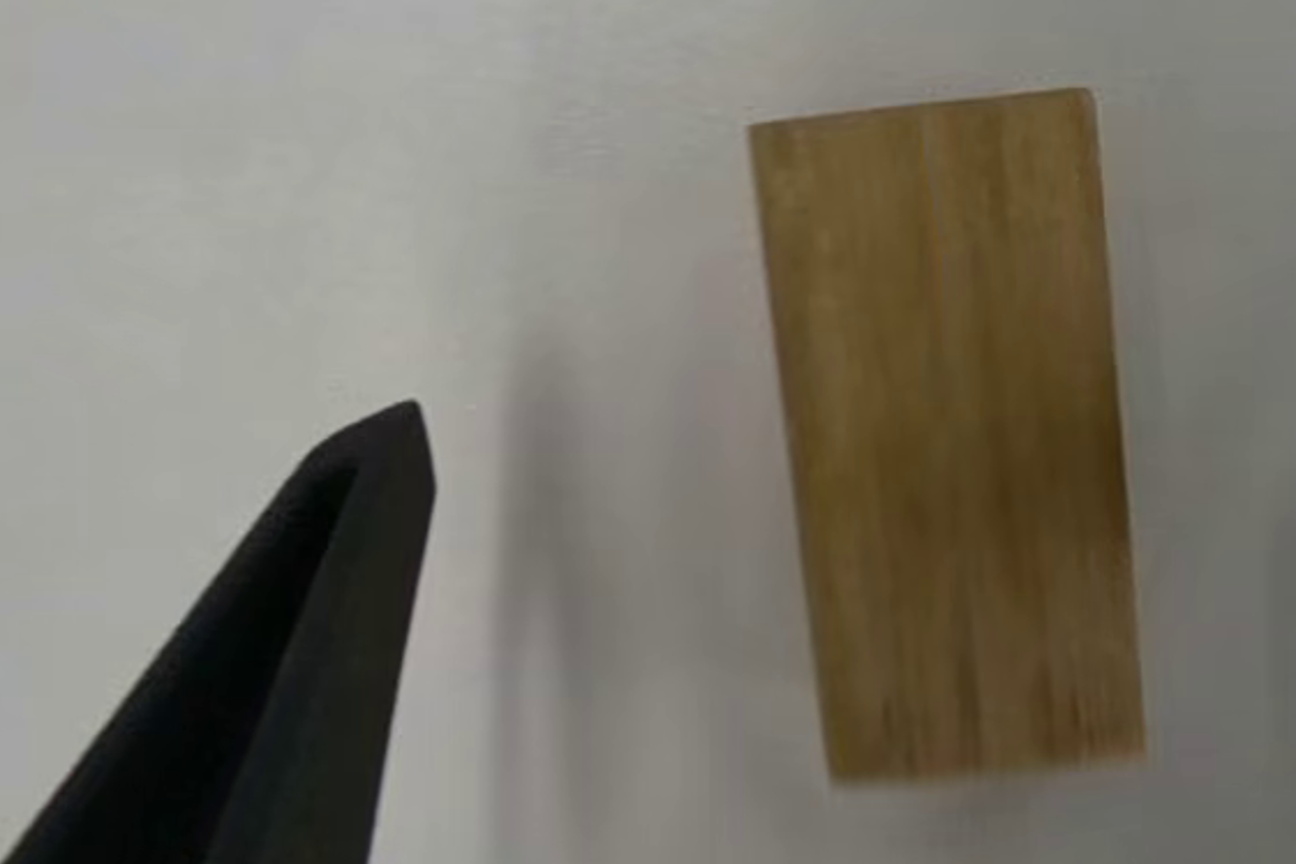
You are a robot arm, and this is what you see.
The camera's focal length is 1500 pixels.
| the arched block @ (x=948, y=435) width, estimated (cm) | 2.7 |
| the arched block @ (x=948, y=435) end-to-end length (cm) | 5.6 |
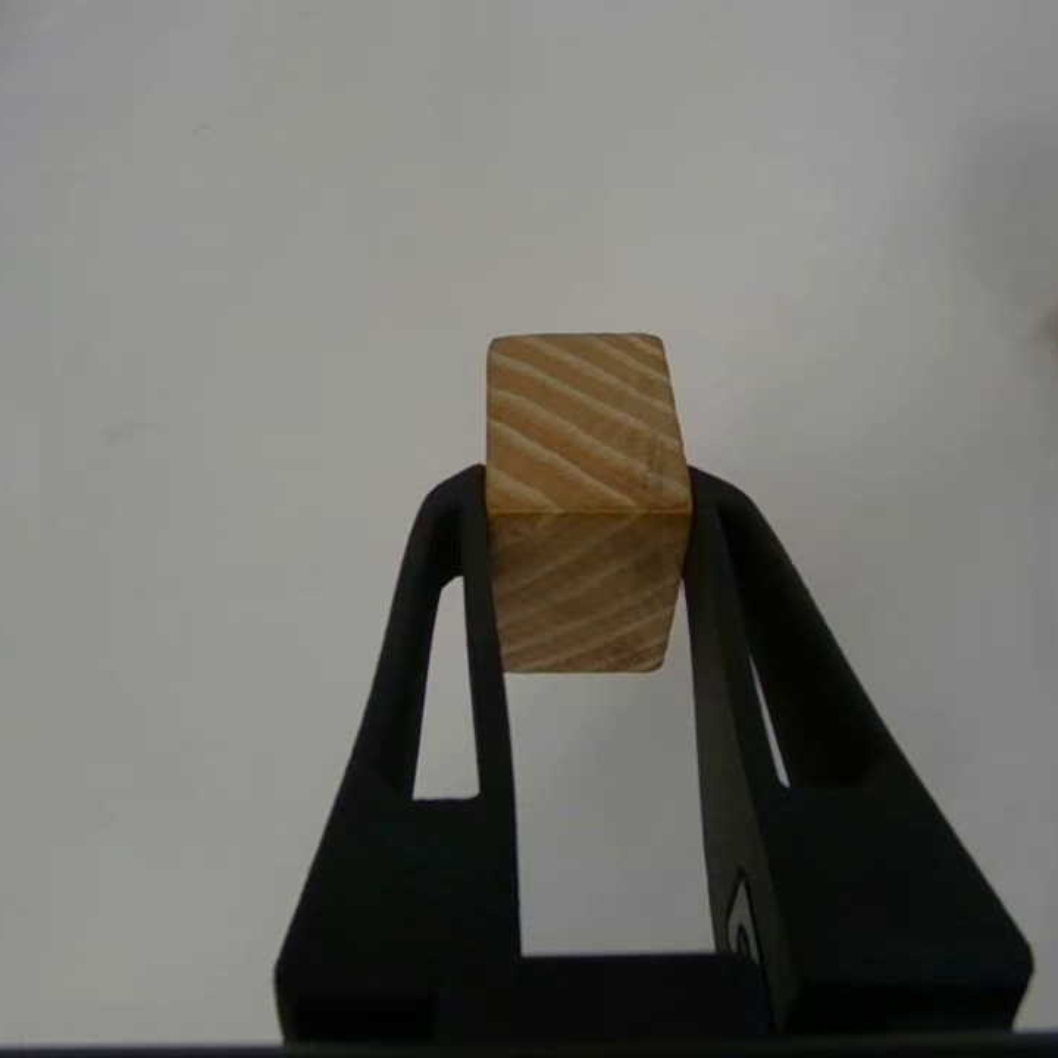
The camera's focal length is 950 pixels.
| the wedge @ (x=578, y=443) width, estimated (cm) | 2.5 |
| the wedge @ (x=578, y=443) end-to-end length (cm) | 4.8 |
